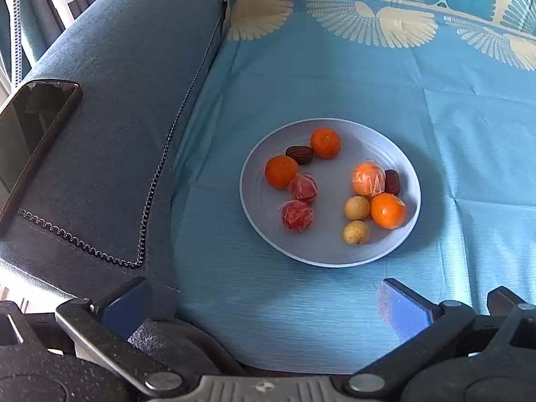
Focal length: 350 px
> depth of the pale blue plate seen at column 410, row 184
I'd say 36.8 cm.
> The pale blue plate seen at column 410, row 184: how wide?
Close to 20.0 cm.
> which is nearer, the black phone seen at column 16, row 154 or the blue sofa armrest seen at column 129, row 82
I'd say the black phone.
